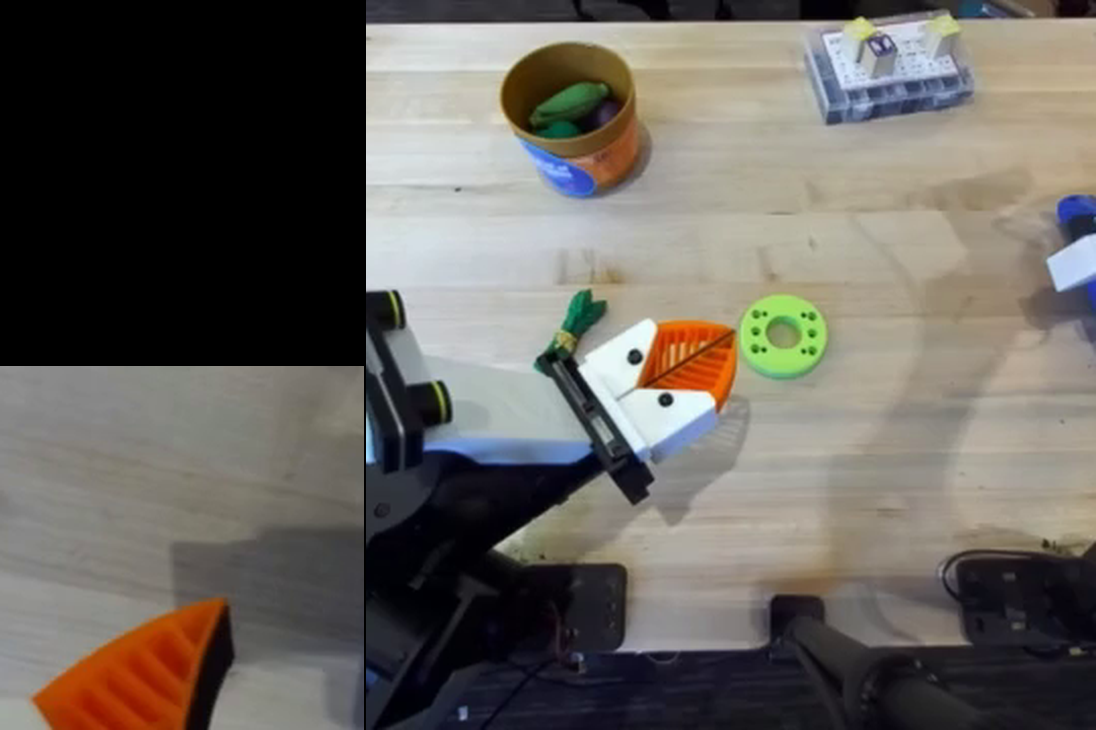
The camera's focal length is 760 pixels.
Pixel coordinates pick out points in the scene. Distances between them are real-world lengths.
direct distance the spot at pixel column 238, row 476–the spot at pixel column 54, row 656	3.4 in
the spot at pixel column 236, row 503 camera distance	9.0 in
the spot at pixel column 304, row 520 z-depth	8.8 in
